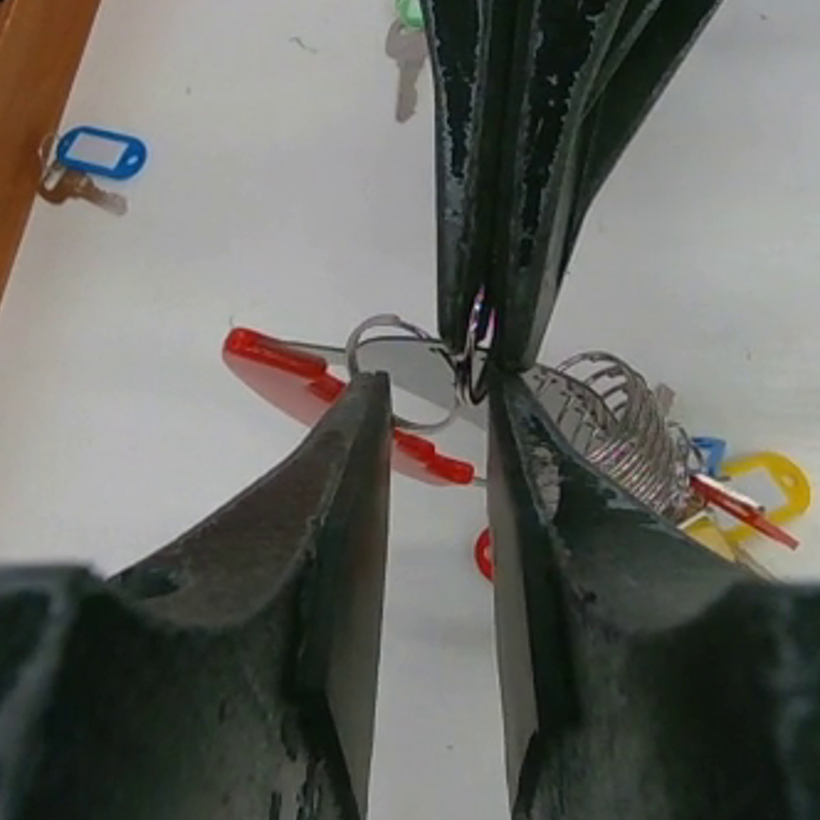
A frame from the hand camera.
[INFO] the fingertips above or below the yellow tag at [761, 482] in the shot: above
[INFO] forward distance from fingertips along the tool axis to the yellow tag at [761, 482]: 63 mm
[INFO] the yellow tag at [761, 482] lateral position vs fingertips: right 103 mm
